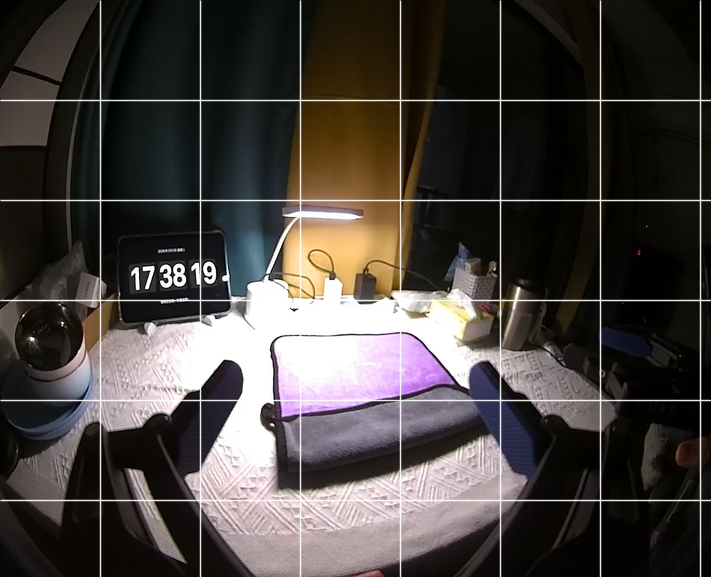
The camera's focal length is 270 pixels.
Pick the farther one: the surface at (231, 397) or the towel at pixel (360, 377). The towel at pixel (360, 377).
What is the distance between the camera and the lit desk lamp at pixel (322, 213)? 422 millimeters.
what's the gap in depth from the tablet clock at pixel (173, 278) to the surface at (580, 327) 450 millimeters.
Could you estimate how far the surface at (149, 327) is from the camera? 417 millimeters.
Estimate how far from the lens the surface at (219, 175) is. 506 millimeters.
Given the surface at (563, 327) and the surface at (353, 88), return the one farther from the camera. The surface at (563, 327).
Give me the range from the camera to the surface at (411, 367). 472 millimeters.
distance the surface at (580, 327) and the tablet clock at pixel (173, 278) 1497 millimeters.
